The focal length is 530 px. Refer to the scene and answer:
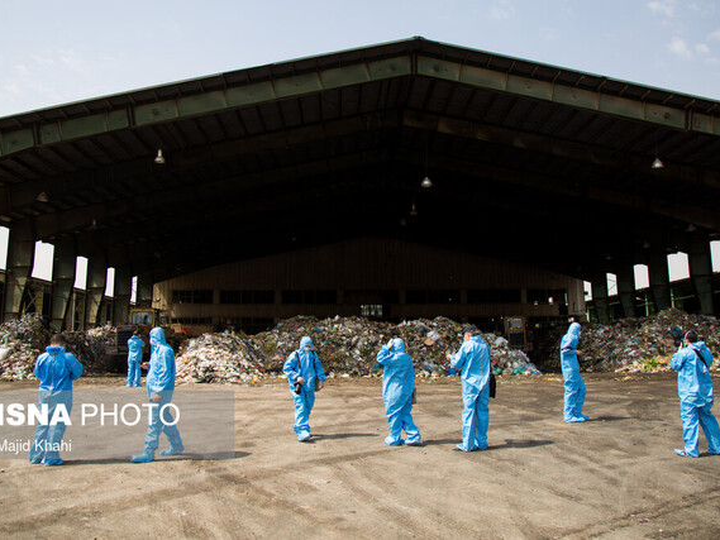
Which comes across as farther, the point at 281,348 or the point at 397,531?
the point at 281,348

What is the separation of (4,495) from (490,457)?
567 cm

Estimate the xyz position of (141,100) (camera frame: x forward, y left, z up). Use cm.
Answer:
(1763, 730, 565)

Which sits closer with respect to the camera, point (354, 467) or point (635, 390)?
point (354, 467)

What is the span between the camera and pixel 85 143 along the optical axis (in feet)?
62.2

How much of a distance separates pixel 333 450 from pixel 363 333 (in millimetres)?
15526

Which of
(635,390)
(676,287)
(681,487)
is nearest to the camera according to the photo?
(681,487)

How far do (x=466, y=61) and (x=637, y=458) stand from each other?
1416 centimetres

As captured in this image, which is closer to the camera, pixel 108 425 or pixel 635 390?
pixel 108 425

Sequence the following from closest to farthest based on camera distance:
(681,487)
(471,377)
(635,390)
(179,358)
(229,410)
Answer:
(681,487)
(471,377)
(229,410)
(635,390)
(179,358)

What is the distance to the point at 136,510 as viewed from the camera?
5022 mm

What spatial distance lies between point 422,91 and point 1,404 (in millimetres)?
16004

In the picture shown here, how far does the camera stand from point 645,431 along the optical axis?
28.7 ft

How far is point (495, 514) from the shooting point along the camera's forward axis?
4.96 meters

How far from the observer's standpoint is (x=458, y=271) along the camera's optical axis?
41767mm

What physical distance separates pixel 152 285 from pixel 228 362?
2647 centimetres

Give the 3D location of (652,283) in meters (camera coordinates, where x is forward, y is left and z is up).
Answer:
(34.30, -18.85, -0.90)

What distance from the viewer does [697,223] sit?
25.1 metres

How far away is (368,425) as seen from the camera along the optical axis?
31.1ft

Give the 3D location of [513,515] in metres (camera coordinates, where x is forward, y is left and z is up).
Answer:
(4.92, -1.42, -2.28)

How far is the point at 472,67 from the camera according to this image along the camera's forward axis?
17774 millimetres

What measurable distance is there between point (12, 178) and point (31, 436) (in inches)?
623

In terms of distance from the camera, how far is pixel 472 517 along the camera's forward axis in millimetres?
4854
